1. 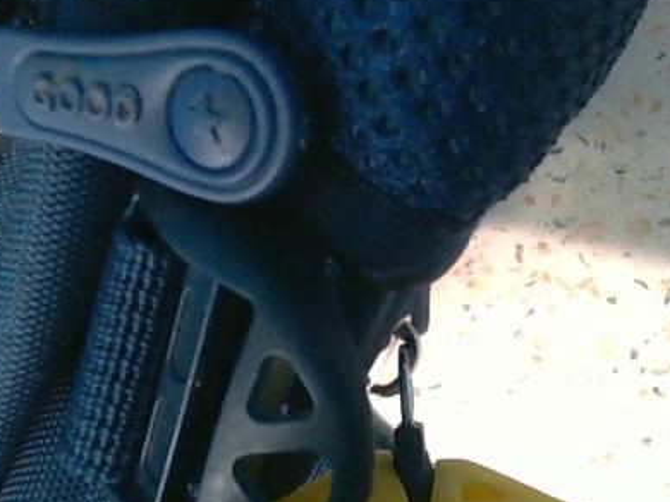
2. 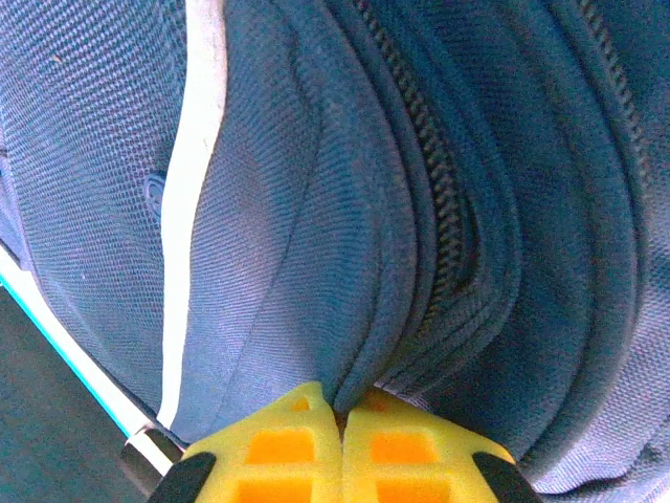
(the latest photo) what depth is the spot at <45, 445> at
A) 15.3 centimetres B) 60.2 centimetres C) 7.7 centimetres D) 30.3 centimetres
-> B
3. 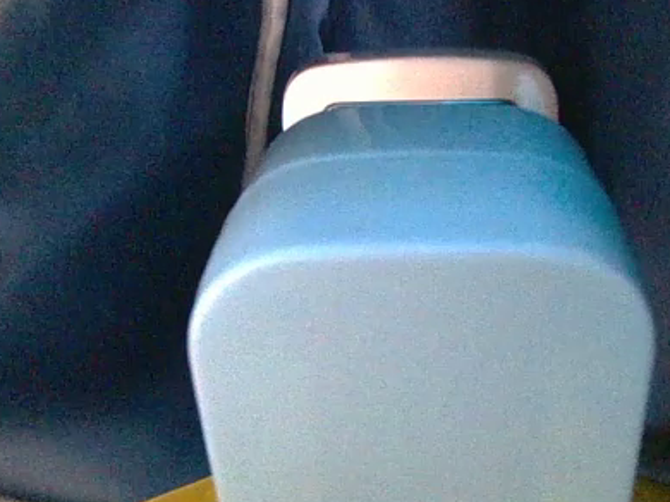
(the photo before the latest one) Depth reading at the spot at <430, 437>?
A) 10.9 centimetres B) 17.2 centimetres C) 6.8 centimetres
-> C
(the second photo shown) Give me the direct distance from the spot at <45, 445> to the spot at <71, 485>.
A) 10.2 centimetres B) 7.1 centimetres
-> B
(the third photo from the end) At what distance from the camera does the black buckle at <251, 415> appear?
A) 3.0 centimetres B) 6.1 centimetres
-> B
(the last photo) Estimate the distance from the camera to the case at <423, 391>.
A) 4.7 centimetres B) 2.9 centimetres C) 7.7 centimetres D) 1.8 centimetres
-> A
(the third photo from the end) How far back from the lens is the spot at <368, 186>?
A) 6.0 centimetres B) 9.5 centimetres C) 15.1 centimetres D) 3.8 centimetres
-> A
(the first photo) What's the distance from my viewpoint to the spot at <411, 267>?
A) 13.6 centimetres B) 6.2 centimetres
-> B
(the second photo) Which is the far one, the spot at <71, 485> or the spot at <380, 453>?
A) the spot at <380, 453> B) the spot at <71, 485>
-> B
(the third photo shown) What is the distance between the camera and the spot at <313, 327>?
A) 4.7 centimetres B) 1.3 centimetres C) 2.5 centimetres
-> A
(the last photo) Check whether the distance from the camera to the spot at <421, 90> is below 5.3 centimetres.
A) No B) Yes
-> A
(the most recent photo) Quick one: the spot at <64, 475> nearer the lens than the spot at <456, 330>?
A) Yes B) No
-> B
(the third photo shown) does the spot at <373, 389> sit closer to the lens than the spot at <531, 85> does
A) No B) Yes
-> B
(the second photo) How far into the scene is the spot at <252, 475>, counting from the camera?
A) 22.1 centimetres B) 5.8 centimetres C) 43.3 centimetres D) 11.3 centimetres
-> B
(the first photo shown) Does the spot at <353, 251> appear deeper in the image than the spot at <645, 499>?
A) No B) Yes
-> A
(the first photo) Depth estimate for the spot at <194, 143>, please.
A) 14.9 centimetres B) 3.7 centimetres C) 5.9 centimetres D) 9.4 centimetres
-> C
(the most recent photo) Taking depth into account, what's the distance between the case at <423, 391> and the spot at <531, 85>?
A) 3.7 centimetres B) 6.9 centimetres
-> A
